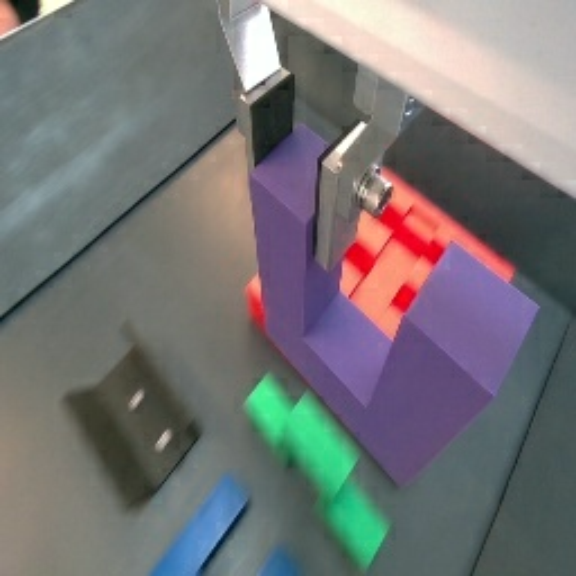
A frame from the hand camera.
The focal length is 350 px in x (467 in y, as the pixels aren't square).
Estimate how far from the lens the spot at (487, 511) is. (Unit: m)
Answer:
0.366
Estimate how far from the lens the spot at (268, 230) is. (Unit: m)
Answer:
0.266
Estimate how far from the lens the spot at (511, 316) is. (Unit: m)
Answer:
0.195
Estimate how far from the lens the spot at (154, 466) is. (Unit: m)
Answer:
0.372
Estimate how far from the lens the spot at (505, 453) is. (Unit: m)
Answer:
0.390
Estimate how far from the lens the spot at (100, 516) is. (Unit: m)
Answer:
0.358
